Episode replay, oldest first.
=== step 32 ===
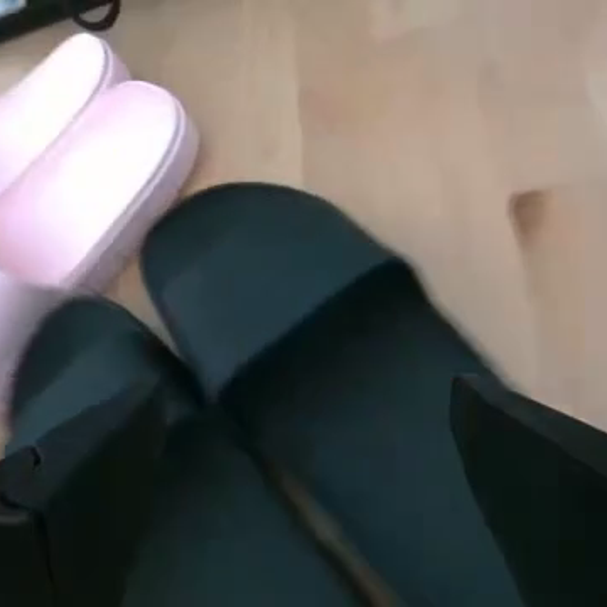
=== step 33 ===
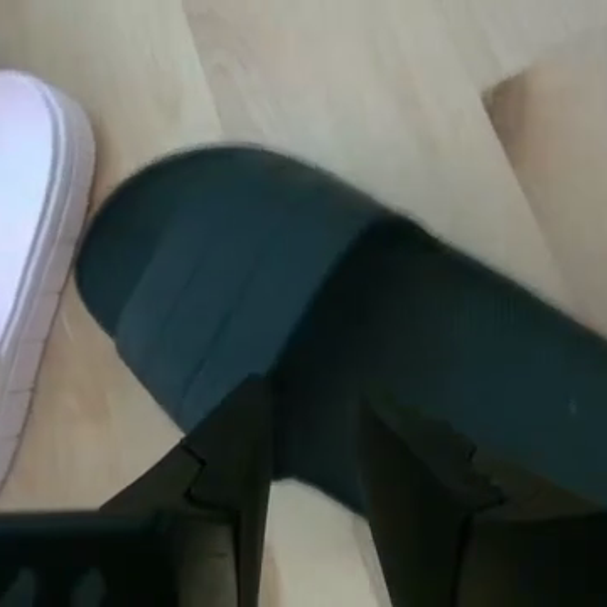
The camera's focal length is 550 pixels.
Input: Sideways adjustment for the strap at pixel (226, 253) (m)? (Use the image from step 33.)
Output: 0.022 left
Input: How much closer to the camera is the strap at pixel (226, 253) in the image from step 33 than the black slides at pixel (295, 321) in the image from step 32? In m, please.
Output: 0.027
